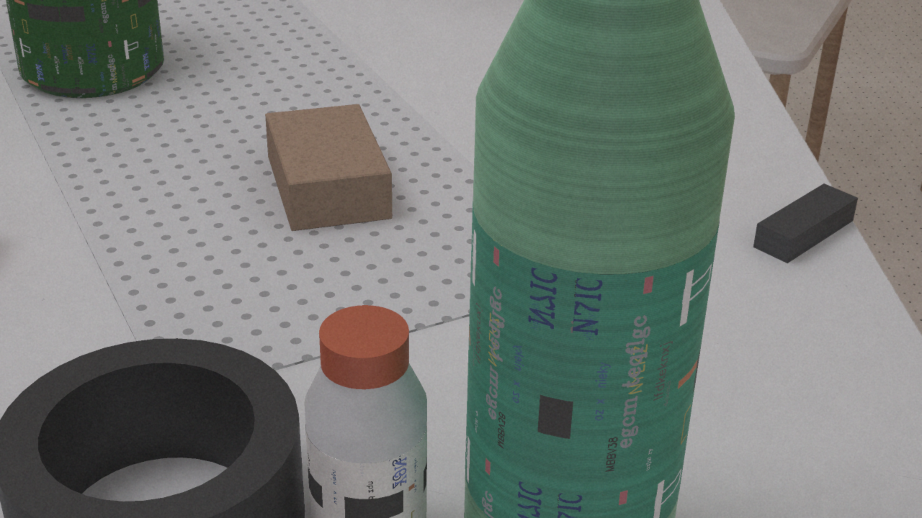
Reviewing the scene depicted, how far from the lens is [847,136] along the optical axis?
8.450ft

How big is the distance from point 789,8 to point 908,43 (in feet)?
3.920

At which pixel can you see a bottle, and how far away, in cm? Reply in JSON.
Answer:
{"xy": [366, 420], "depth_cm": 43.2}

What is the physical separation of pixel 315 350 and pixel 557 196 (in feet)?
0.817

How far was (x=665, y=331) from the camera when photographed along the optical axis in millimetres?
390

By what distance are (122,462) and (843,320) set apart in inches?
13.15

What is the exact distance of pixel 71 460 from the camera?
0.495m

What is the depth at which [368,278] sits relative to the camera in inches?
25.00

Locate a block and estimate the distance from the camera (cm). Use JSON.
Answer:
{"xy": [804, 222], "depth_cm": 66.2}

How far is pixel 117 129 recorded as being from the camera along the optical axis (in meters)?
0.761

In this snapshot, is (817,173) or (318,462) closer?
(318,462)

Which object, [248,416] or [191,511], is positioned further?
[248,416]

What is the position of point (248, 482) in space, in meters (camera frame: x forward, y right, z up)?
(0.444, -0.073, -0.076)

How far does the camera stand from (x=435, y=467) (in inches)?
20.60

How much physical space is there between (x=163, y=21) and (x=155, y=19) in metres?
0.098

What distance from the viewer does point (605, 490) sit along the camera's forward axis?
41.7 centimetres

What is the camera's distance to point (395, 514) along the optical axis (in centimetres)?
45.5

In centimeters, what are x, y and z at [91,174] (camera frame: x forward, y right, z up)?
(71.6, -20.3, 4.7)

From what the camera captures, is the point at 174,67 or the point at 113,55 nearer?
the point at 113,55
